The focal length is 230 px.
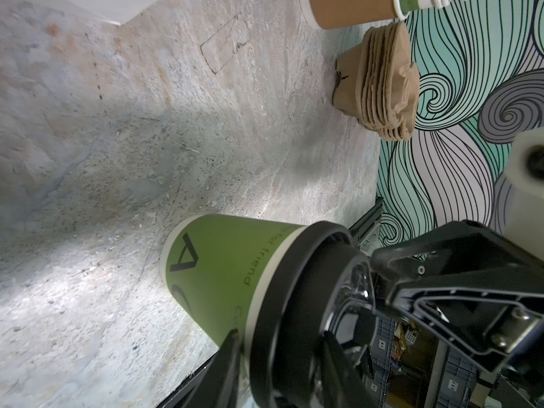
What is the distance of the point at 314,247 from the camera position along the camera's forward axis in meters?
0.10

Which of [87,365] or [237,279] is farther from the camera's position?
[87,365]

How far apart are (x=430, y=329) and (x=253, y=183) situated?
0.17m

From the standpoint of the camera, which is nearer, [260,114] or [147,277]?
[147,277]

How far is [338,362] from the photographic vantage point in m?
0.07

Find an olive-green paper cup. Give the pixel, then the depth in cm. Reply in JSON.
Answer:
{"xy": [223, 269], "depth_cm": 11.2}

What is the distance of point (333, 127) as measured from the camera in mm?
339

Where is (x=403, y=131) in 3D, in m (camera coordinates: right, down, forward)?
(0.209, -0.107, 0.362)

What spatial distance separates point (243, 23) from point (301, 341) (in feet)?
0.70

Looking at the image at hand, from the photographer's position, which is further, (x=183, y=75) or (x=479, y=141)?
(x=479, y=141)

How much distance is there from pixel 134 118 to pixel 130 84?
0.056ft

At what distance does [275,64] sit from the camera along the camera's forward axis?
0.22 meters

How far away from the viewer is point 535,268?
5.53 inches

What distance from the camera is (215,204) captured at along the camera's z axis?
189 millimetres

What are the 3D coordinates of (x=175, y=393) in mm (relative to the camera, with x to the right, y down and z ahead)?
(-78, 143, 183)

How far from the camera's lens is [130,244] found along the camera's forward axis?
0.14m

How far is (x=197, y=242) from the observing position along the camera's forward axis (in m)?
0.14

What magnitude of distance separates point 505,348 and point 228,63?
0.27 m
